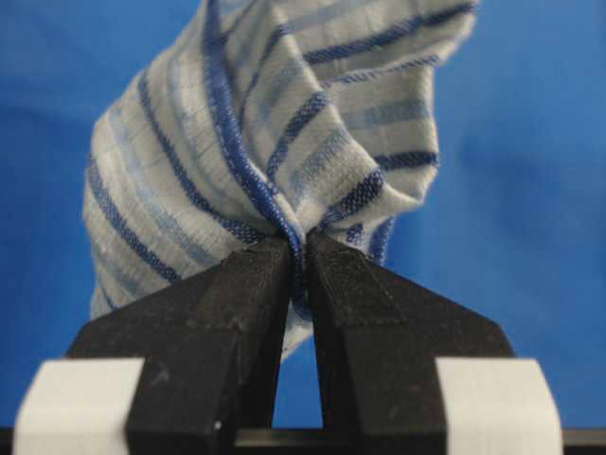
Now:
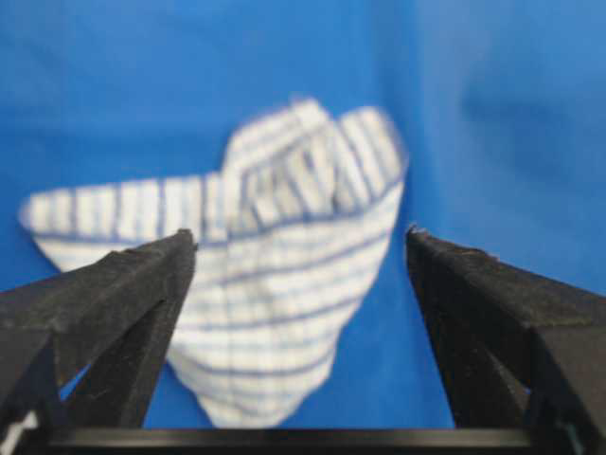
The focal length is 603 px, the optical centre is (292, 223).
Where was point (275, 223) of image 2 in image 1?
hidden
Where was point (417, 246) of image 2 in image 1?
on the gripper
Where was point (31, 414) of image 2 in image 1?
on the gripper
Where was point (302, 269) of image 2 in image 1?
hidden
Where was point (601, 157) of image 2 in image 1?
[591, 232]
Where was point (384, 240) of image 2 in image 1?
hidden
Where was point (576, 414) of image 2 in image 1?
on the gripper
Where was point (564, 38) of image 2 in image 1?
[570, 113]
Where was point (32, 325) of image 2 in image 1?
on the gripper
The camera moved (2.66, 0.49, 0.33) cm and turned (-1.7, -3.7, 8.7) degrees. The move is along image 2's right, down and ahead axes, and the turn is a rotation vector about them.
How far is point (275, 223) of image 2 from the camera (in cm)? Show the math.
Same point in image 1: hidden, so can't triangulate
Estimated depth ≈ 38.5 cm
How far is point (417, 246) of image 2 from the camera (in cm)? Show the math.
Same point in image 1: it moves with the camera, so can't triangulate
Estimated depth ≈ 15.2 cm
